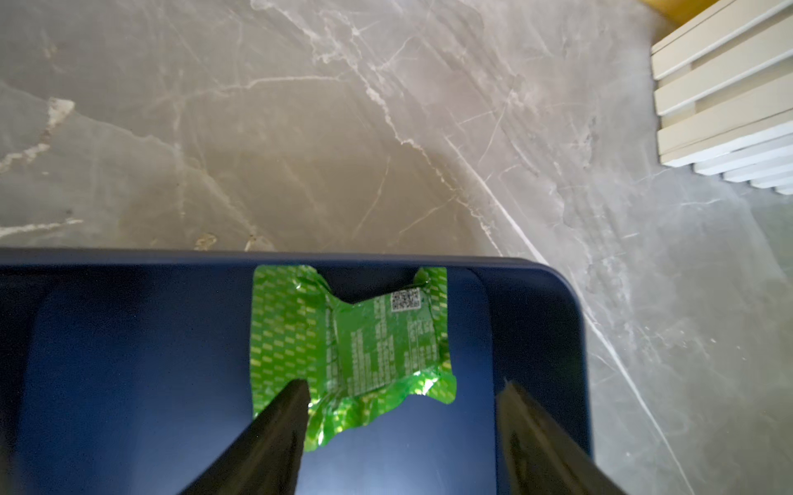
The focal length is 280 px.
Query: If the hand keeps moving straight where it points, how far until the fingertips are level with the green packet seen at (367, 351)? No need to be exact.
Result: 2 centimeters.
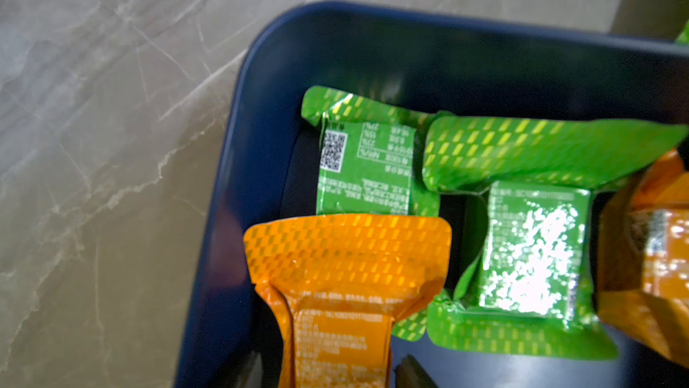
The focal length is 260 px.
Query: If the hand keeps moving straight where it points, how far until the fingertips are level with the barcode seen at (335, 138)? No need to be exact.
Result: 3 centimeters.
